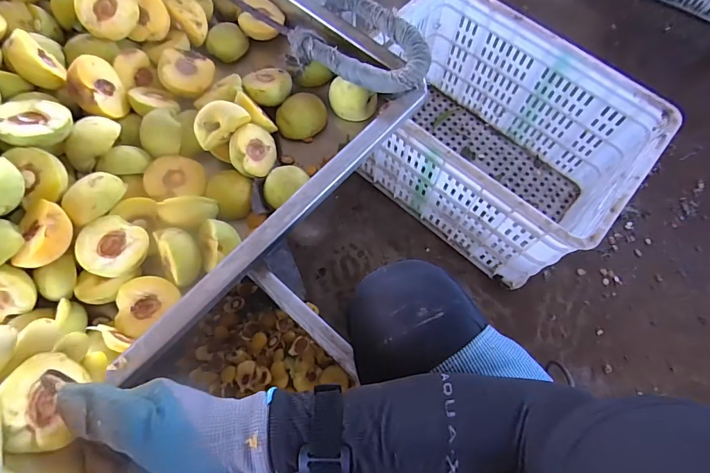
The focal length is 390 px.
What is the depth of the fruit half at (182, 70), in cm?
47.6
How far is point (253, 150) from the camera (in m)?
0.427
